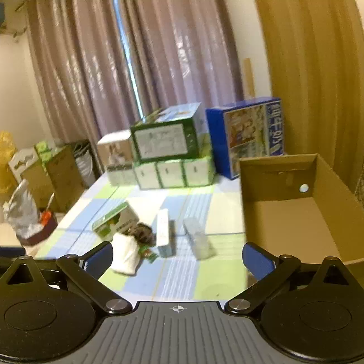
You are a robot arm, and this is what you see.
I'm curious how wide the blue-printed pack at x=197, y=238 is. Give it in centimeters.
3.7 centimeters
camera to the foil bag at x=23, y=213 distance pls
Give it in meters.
1.061 meters
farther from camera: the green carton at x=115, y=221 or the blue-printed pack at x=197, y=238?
the green carton
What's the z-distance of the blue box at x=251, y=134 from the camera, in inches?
24.7 inches
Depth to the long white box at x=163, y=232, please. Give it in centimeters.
46.1 centimeters
